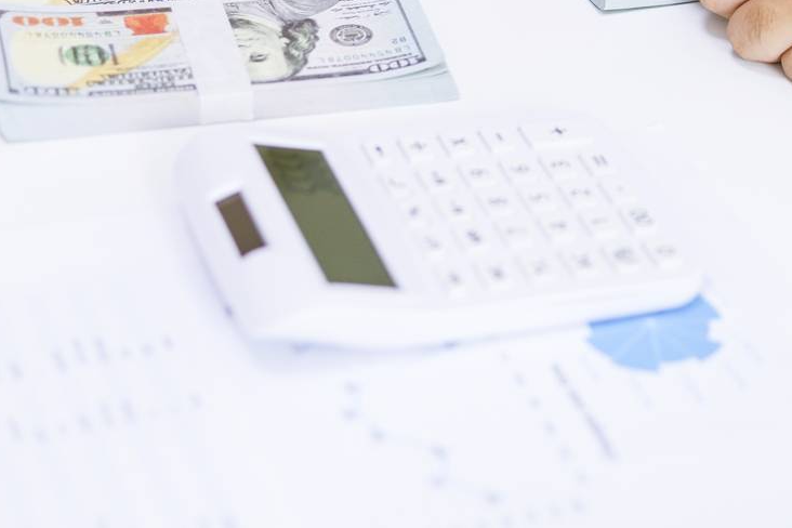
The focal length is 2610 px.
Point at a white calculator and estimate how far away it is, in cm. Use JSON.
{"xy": [430, 234], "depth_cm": 82.1}
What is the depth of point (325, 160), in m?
0.84
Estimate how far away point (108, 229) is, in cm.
82.6
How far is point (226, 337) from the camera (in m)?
0.79
